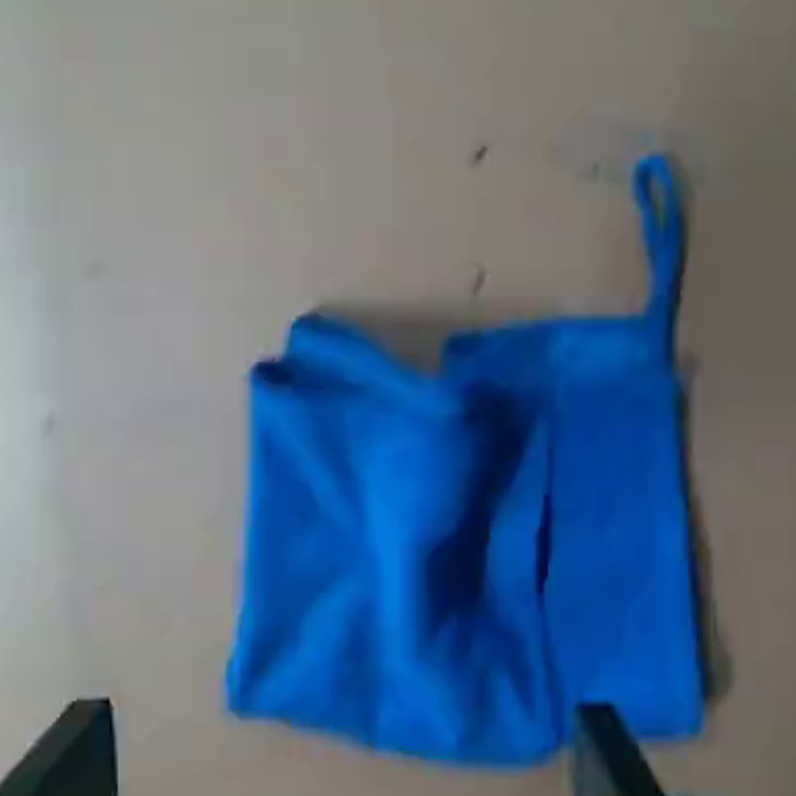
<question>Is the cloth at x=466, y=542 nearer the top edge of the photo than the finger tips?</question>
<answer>yes</answer>
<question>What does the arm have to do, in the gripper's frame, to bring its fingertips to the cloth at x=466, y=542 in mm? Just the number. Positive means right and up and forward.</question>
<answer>[31, 9, 96]</answer>
